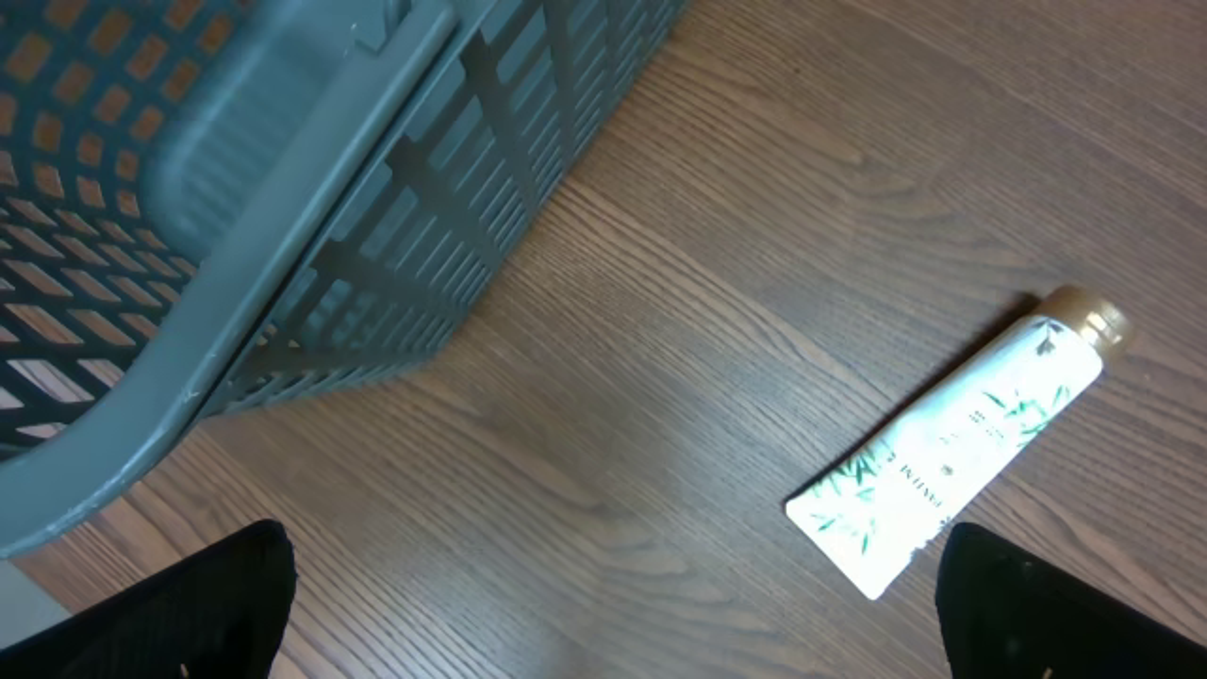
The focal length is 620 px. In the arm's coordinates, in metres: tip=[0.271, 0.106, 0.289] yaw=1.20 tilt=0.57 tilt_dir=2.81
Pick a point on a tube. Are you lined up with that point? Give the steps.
Tube: at (877, 508)
Going straight down, the gripper lands at: (618, 449)
Error right in the picture ≈ 0.153 m
Error up in the picture ≈ -0.032 m
Picture right, in the arm's axes = (cos(yaw), sin(yaw)) = (cos(1.20), sin(1.20)) = (0.362, 0.932)
Picture up, in the arm's axes = (-sin(yaw), cos(yaw)) = (-0.932, 0.362)
Move = error right × picture right + error up × picture up = 0.153 × (0.362, 0.932) + (-0.032) × (-0.932, 0.362) = (0.085, 0.131) m
Target = tip + move = (0.271, 0.106) + (0.085, 0.131) = (0.356, 0.237) m
Distance to move = √(0.085² + 0.131²) = 0.156 m
Lined up (within 0.02 m)? 0.156 ≥ 0.02, so no
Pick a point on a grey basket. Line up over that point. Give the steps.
Grey basket: at (287, 161)
Going straight down, the gripper lands at: (618, 449)
Error right in the picture ≈ -0.074 m
Error up in the picture ≈ 0.080 m
Picture right, in the arm's axes = (cos(yaw), sin(yaw)) = (cos(1.20), sin(1.20)) = (0.362, 0.932)
Picture up, in the arm's axes = (-sin(yaw), cos(yaw)) = (-0.932, 0.362)
Move = error right × picture right + error up × picture up = -0.074 × (0.362, 0.932) + 0.080 × (-0.932, 0.362) = (-0.101, -0.040) m
Target = tip + move = (0.271, 0.106) + (-0.101, -0.040) = (0.170, 0.066) m
Distance to move = √((-0.101)² + (-0.040)²) = 0.109 m
Already lined up (within 0.02 m)? 0.109 ≥ 0.02, so no
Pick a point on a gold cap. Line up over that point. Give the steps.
Gold cap: at (1079, 308)
Going straight down, the gripper lands at: (618, 449)
Error right in the picture ≈ 0.264 m
Error up in the picture ≈ 0.083 m
Picture right, in the arm's axes = (cos(yaw), sin(yaw)) = (cos(1.20), sin(1.20)) = (0.362, 0.932)
Picture up, in the arm's axes = (-sin(yaw), cos(yaw)) = (-0.932, 0.362)
Move = error right × picture right + error up × picture up = 0.264 × (0.362, 0.932) + 0.083 × (-0.932, 0.362) = (0.018, 0.276) m
Target = tip + move = (0.271, 0.106) + (0.018, 0.276) = (0.289, 0.382) m
Distance to move = √(0.018² + 0.276²) = 0.277 m
Already lined up (within 0.02 m)? 0.277 ≥ 0.02, so no
